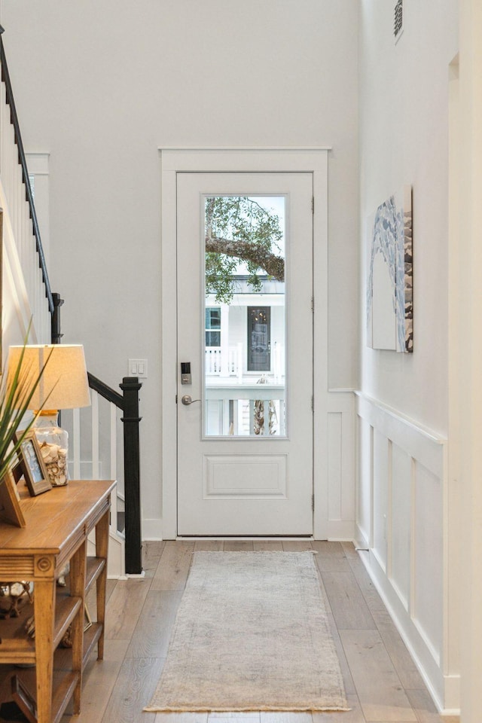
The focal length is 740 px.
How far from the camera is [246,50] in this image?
181 inches

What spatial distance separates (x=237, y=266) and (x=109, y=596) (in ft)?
6.96

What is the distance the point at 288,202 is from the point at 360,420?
1.42 metres

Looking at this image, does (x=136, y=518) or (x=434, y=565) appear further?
(x=136, y=518)

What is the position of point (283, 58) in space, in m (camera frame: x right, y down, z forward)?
(0.26, -1.89, 4.62)

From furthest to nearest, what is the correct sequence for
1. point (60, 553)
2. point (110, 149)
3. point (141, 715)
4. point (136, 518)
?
point (110, 149) → point (136, 518) → point (141, 715) → point (60, 553)

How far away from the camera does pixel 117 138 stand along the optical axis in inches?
182

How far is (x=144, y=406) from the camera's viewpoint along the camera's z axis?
15.4 feet

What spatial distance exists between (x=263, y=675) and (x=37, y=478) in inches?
44.1

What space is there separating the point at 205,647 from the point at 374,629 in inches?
30.0

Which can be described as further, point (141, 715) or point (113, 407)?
point (113, 407)

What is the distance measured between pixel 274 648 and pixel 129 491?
3.93ft

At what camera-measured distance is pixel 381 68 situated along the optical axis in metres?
3.85

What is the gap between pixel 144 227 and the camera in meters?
4.65

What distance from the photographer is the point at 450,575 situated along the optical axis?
253cm

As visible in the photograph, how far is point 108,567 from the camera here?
3939 millimetres

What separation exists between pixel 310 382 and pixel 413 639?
197 centimetres

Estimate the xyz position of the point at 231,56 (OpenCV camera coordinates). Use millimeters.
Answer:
(-58, -1894, 4605)

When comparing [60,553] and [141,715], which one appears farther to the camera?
[141,715]

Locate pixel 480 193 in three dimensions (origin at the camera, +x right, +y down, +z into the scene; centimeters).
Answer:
(66, -46, 205)

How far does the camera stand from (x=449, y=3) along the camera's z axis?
2525 mm

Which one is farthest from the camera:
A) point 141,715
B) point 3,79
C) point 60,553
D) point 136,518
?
point 136,518

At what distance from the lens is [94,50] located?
459cm
